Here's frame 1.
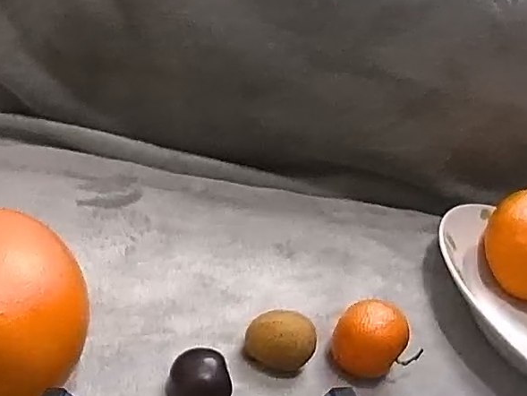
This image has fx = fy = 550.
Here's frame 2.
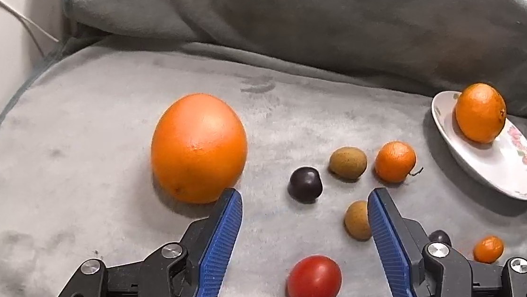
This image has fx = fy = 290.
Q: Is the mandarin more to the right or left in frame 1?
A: right
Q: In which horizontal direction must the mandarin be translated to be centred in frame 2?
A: left
